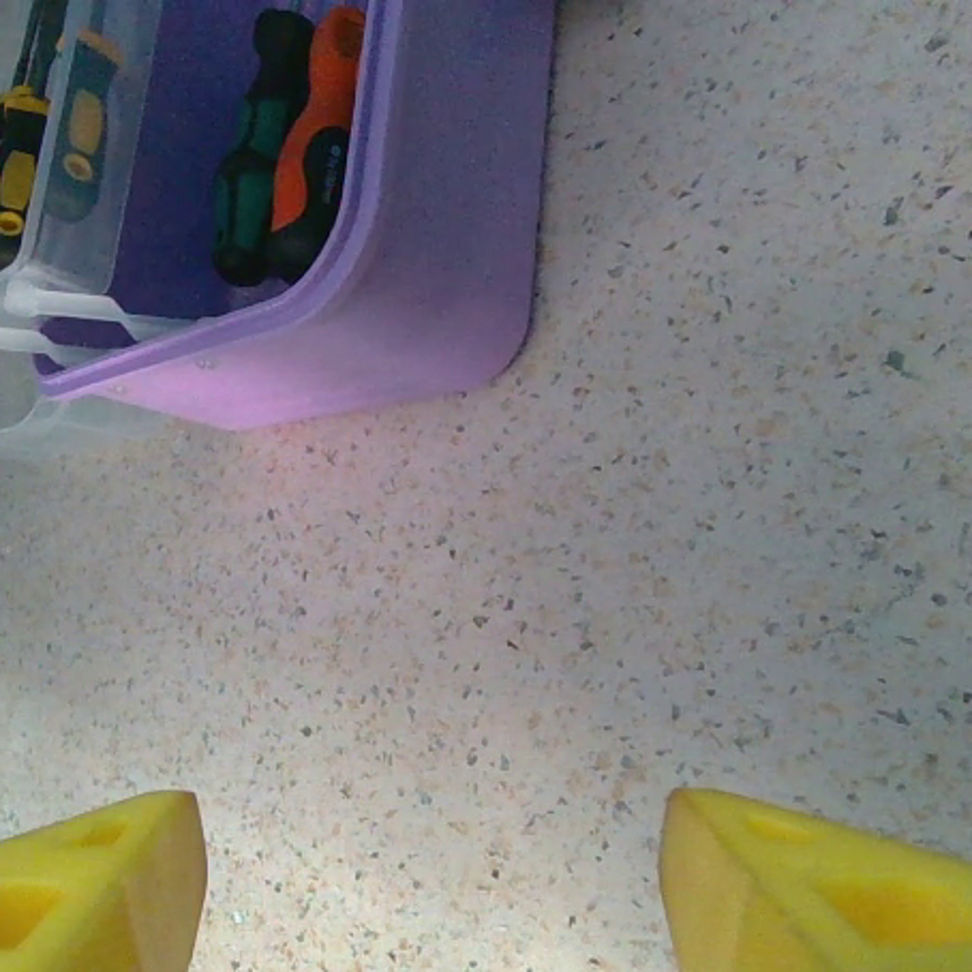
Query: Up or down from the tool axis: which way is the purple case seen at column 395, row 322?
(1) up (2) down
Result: 1
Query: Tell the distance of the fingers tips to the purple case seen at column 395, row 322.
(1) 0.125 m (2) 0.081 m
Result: 1
